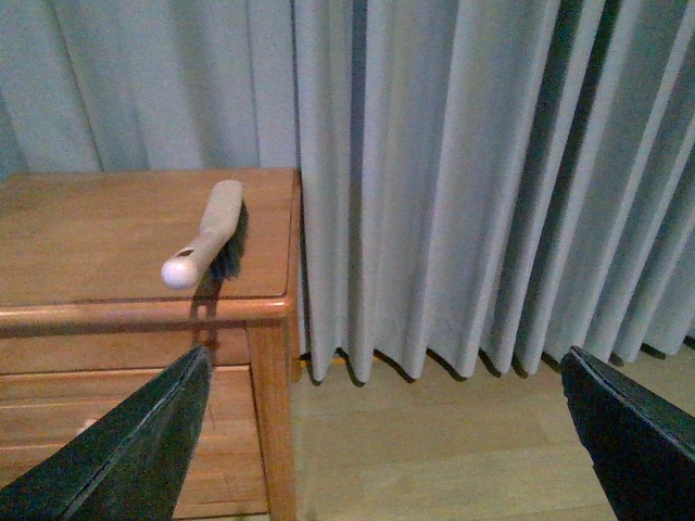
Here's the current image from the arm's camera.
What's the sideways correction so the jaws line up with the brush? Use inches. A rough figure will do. left by 5 inches
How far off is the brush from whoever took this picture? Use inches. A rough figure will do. 16 inches
